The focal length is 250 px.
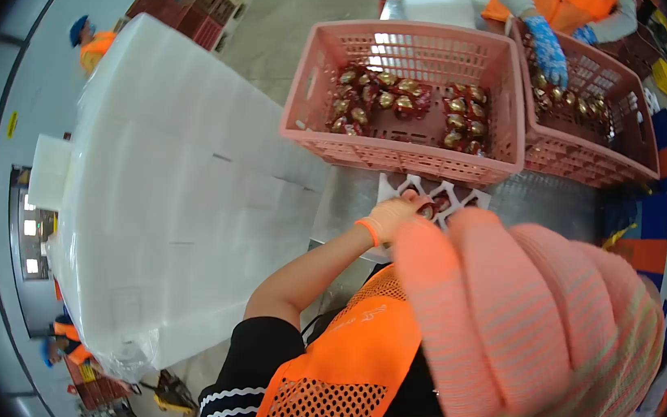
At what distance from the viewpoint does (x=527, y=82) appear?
326 mm

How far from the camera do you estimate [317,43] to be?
489mm

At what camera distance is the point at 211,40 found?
1.84 meters

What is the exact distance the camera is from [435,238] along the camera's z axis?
41.0cm

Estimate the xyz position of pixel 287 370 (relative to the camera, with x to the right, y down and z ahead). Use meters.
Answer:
(-0.045, 0.153, 0.197)

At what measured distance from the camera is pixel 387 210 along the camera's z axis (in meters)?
0.47

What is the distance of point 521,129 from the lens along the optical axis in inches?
12.82

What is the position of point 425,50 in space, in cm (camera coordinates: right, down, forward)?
(31.9, -55.4, 70.1)

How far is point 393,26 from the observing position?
44.0 centimetres

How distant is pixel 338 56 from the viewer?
1.918ft

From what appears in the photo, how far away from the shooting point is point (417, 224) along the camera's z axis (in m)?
0.43

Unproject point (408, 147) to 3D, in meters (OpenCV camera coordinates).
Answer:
(0.139, -0.114, 0.440)

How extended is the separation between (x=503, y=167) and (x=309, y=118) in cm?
42.2

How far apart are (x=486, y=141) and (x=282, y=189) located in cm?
69.3

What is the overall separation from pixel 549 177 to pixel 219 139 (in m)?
0.88
